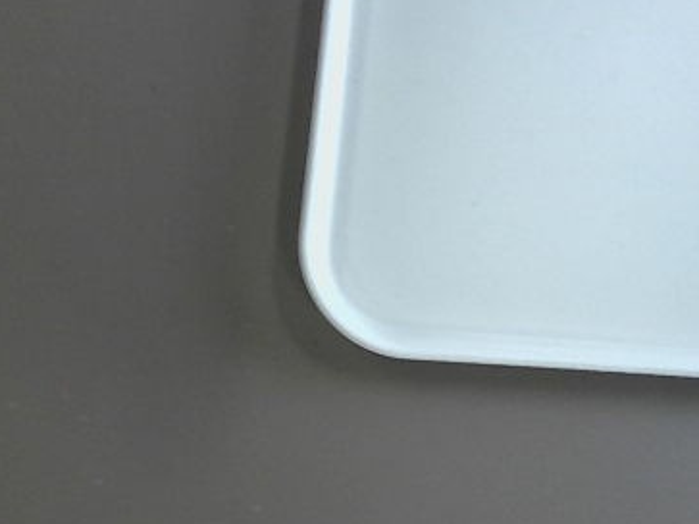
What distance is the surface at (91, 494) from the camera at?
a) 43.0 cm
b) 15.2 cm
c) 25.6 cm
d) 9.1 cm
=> c
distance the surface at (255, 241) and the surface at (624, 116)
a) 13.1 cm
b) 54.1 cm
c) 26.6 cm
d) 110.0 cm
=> a
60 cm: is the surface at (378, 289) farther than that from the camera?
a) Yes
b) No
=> b
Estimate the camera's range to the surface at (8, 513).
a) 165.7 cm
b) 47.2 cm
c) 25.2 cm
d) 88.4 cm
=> c
